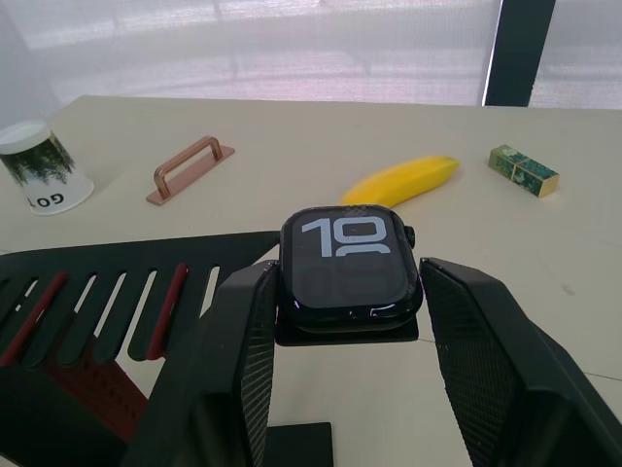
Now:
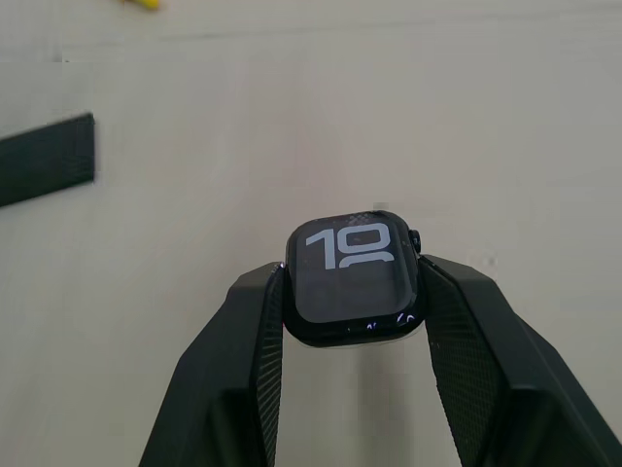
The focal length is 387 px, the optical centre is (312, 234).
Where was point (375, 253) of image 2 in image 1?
moved
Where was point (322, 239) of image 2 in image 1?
moved
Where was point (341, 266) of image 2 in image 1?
moved
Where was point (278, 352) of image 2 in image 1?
on the gripper
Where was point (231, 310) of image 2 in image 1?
on the gripper
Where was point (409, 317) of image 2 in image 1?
on the gripper
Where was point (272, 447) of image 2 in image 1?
on the gripper
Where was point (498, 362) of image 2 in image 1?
on the gripper
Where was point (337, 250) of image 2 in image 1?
moved
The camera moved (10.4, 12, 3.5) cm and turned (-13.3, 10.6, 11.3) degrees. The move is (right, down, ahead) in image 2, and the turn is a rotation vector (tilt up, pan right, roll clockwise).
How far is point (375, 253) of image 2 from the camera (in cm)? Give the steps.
Same point in image 1: it moved, so can't triangulate
Estimated depth ≈ 9.8 cm
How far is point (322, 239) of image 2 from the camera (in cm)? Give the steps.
Same point in image 1: it moved, so can't triangulate
Estimated depth ≈ 10.4 cm
